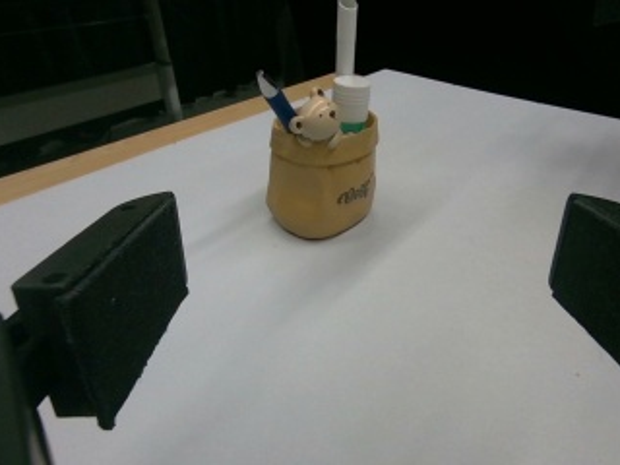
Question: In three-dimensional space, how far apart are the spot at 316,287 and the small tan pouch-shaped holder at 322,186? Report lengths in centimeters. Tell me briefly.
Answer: Somewhere around 6.9 centimeters.

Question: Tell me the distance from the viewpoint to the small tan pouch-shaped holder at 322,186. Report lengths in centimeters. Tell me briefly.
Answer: About 28.9 centimeters.

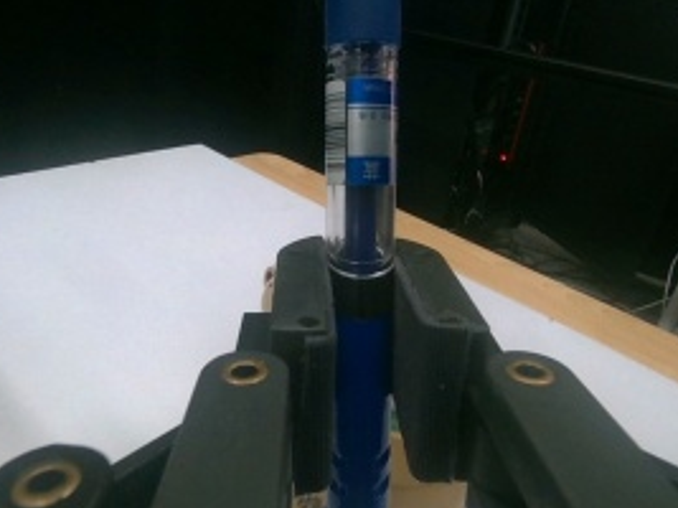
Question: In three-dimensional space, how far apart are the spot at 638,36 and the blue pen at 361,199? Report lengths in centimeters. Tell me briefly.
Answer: Somewhere around 190.7 centimeters.

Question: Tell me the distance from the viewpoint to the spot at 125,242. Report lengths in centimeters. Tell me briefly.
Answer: About 38.4 centimeters.

